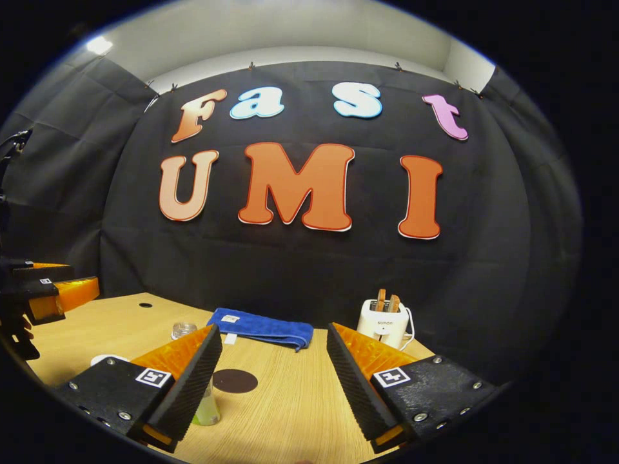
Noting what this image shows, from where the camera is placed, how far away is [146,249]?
0.66 metres

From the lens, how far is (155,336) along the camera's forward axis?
1.212 ft

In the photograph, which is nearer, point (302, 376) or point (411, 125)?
point (302, 376)

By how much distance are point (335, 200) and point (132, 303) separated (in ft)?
2.80

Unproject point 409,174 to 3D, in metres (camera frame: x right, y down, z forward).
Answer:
(0.327, -0.207, 0.582)

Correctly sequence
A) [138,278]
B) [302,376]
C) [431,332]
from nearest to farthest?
[302,376]
[431,332]
[138,278]

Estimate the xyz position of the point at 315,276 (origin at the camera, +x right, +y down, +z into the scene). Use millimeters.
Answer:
(21, 152, 607)

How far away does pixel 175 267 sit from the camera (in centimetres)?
65.1

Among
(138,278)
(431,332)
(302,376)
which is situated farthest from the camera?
(138,278)

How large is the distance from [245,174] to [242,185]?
0.04 m

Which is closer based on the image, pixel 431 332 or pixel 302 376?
pixel 302 376

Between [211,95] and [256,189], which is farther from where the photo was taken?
[211,95]

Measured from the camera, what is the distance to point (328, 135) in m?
0.63

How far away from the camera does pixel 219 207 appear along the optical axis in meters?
0.64

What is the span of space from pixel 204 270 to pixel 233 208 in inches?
10.74

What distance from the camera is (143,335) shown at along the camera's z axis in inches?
13.68

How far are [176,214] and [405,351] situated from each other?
0.94 metres

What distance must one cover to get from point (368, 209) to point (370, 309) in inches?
12.60

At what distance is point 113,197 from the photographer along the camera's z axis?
658 millimetres

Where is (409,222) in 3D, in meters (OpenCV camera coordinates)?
(0.306, -0.036, 0.575)

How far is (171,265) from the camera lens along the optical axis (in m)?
0.65

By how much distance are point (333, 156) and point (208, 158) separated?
45.5 cm

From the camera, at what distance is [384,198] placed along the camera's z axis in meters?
0.59
